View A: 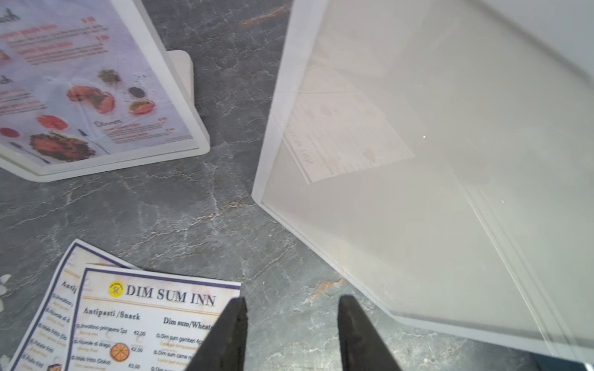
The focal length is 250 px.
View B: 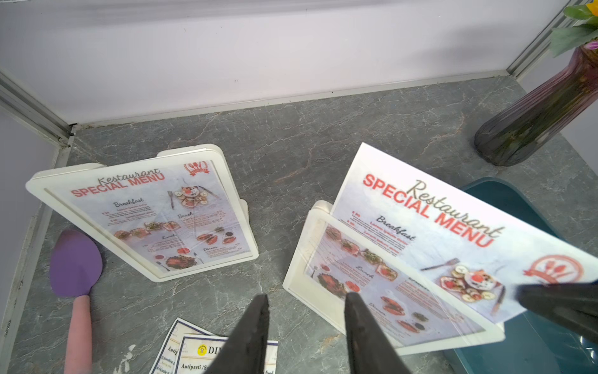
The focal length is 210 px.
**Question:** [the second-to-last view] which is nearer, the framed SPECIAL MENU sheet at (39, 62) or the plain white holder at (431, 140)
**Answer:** the plain white holder

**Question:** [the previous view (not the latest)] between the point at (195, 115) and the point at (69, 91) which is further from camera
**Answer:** the point at (195, 115)

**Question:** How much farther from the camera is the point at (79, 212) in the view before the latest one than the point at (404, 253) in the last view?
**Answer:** 7.2 cm

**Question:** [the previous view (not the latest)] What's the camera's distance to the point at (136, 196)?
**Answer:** 23.8 cm

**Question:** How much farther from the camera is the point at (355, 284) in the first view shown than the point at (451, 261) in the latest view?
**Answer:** 9.0 cm

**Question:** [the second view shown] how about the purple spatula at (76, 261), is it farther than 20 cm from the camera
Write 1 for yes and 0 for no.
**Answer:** 1

